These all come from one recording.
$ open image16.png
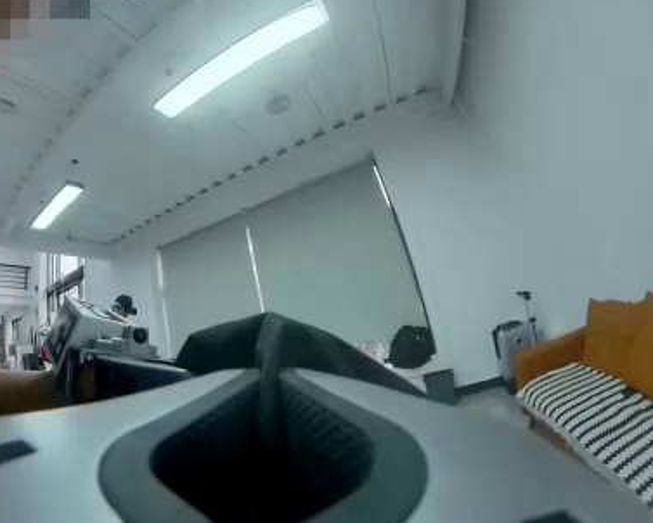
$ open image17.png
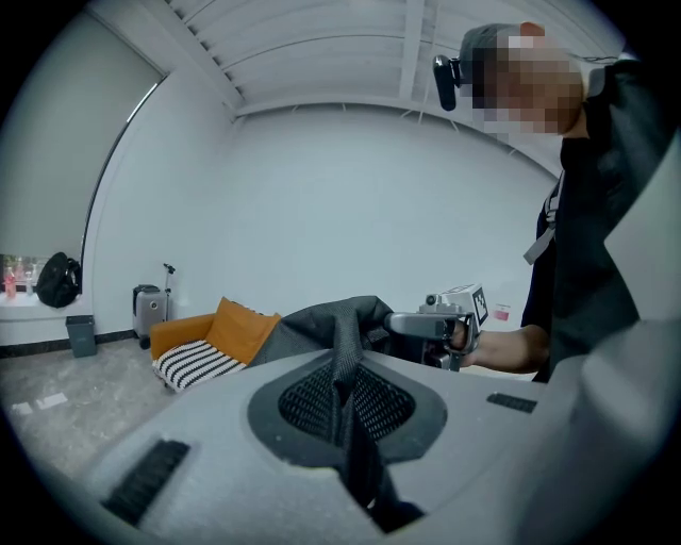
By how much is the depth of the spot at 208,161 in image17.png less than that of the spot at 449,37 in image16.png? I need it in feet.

1.1 feet

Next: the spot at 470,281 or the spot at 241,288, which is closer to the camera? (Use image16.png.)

The spot at 470,281

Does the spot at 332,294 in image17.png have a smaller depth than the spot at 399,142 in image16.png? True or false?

True

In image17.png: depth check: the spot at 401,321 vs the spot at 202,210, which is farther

The spot at 202,210

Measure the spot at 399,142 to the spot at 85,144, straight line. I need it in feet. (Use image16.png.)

9.8 feet

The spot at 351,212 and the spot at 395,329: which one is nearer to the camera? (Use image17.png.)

The spot at 395,329

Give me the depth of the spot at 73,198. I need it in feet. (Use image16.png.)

5.5 feet

